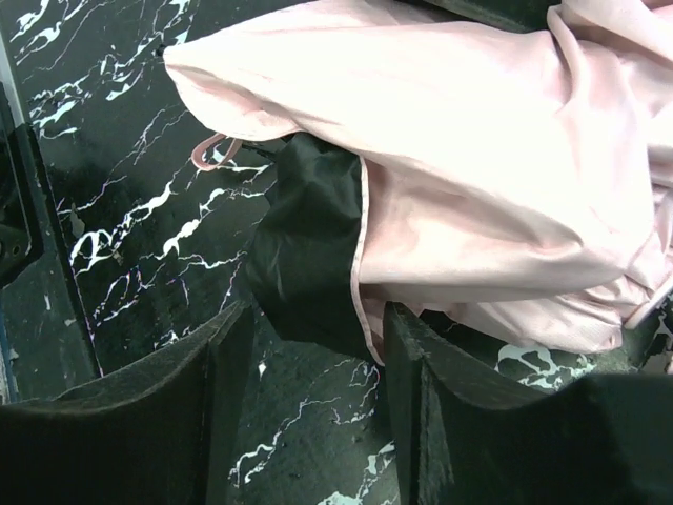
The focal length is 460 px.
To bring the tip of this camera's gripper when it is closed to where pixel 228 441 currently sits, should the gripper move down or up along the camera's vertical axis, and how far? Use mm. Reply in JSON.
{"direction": "down", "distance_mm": 28}

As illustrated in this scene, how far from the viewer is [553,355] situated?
181 millimetres

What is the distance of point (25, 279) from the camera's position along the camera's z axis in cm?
32.0

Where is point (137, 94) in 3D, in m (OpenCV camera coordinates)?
(-0.140, -0.111, 0.321)

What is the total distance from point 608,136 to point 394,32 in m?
0.062

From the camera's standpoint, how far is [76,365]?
280 mm

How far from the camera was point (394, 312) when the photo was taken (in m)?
0.127

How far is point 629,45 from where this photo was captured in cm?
10.8

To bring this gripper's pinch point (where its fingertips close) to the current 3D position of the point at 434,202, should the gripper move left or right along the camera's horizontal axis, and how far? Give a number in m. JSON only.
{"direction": "right", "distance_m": 0.031}

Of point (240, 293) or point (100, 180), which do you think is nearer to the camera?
point (240, 293)

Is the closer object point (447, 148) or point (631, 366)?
point (447, 148)

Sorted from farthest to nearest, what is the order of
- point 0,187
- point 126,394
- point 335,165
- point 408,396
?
point 0,187 → point 335,165 → point 408,396 → point 126,394

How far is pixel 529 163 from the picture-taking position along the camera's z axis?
0.316ft

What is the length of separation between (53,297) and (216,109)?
0.778ft

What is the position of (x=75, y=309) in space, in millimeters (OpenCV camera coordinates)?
(-168, 37, 292)

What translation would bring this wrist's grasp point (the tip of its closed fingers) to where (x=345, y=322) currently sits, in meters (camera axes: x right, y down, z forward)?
(0.009, 0.001, -0.018)

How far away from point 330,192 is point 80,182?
27.3 centimetres

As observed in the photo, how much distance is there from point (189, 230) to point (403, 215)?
0.187m

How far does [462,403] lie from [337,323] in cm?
7.2

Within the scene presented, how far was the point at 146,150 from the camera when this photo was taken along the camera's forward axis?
303 millimetres

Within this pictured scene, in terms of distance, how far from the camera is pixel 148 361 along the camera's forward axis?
0.094m

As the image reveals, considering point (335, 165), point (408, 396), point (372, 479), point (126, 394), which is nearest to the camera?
point (126, 394)

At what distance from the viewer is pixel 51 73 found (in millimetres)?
371

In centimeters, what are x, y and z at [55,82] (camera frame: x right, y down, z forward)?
(-22.6, -13.6, 36.5)

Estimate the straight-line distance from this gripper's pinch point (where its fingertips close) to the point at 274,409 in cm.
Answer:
9.5

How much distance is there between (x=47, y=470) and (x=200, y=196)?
0.783 ft

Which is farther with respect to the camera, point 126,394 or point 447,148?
point 447,148
